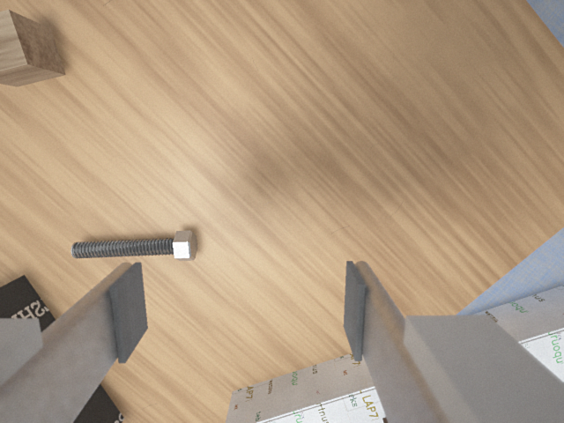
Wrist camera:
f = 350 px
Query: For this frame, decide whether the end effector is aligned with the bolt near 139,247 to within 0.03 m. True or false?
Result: false
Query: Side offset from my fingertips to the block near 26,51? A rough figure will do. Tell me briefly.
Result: Roughly 0.11 m left for the block near 26,51.
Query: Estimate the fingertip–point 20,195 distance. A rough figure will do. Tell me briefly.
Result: roughly 0.17 m
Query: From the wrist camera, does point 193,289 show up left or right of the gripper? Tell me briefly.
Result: Left, judging by the image.
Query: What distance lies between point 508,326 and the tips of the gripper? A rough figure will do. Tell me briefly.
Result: It measures 0.17 m.
